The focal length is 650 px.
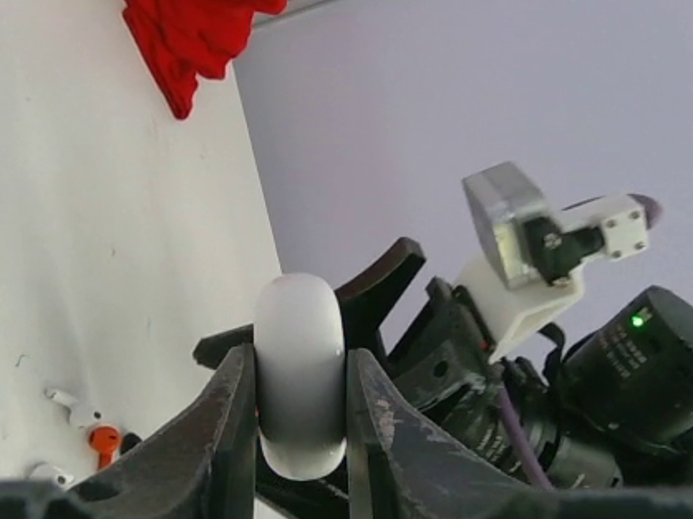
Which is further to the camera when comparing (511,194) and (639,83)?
(639,83)

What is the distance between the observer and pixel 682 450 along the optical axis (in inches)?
11.43

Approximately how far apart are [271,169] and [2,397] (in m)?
0.602

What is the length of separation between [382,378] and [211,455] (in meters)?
0.044

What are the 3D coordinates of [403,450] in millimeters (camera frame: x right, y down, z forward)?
(8, 26, 88)

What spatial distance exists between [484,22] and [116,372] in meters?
0.633

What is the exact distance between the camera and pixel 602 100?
789 mm

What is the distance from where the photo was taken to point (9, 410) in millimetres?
292

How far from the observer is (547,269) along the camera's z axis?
0.820 ft

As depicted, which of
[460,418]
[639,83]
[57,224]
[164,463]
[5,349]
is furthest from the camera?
[639,83]

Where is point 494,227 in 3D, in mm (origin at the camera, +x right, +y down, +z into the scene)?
(57, -12, 252)

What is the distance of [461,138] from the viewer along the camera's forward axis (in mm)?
818

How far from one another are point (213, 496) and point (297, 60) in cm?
82.3

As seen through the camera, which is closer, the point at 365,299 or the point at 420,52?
the point at 365,299

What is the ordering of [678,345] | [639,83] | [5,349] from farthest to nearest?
[639,83] → [5,349] → [678,345]

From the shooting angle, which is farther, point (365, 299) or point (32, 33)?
point (32, 33)

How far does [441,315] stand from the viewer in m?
0.285

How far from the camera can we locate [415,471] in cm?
8.0

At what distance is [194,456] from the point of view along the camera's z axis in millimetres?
84

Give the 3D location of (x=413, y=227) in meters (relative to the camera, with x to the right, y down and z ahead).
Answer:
(0.085, -0.040, 0.832)

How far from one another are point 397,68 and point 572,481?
631 mm

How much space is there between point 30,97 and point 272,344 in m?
0.308

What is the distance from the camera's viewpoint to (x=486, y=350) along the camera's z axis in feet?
0.864
